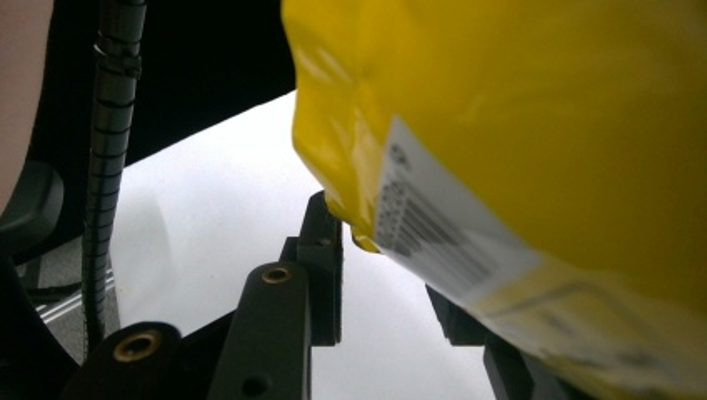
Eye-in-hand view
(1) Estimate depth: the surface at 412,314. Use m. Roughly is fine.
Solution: 0.21 metres
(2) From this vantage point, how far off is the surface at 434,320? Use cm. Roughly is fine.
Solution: 21 centimetres
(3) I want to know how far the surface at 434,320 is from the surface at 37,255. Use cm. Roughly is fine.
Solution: 141 centimetres
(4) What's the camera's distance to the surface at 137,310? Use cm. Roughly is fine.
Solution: 26 centimetres
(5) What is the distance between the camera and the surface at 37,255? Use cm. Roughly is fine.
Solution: 115 centimetres
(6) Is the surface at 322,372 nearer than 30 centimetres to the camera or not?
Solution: yep
